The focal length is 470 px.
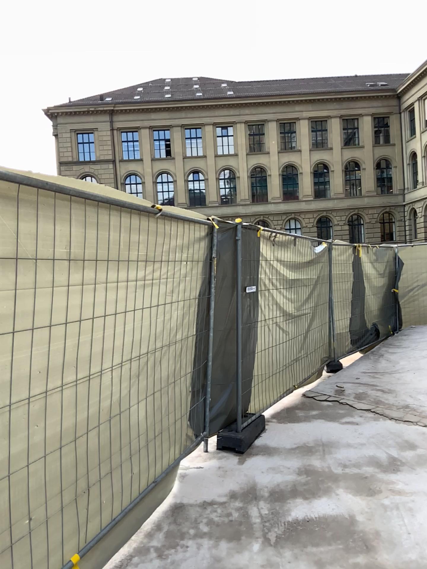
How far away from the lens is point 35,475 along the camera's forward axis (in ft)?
6.80

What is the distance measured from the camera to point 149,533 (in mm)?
2791

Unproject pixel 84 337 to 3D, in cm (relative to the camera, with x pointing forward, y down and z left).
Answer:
(236, 27, 65)

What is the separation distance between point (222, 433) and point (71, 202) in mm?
2732

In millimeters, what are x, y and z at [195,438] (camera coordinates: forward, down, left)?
(3955, 1296, 156)

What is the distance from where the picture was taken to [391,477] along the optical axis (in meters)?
3.46

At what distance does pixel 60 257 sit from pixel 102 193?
0.44 metres

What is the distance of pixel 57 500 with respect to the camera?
2.21 meters

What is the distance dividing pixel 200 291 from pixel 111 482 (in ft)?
5.52

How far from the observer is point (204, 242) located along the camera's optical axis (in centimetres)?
383

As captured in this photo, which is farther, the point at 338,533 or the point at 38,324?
the point at 338,533

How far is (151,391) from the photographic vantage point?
3107 mm

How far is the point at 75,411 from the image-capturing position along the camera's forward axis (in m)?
2.33

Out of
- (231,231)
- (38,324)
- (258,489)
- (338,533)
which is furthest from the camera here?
(231,231)

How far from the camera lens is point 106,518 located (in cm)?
260

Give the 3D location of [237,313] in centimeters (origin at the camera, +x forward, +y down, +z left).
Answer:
(428, 28, -21)

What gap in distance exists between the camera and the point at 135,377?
289 centimetres

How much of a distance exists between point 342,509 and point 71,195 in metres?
2.51

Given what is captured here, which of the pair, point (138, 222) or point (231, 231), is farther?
point (231, 231)

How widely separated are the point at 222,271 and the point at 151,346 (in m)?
1.21

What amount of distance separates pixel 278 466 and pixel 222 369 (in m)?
0.94

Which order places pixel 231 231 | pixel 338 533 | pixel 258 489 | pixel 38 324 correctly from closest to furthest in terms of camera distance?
1. pixel 38 324
2. pixel 338 533
3. pixel 258 489
4. pixel 231 231

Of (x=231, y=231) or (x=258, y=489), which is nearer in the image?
(x=258, y=489)
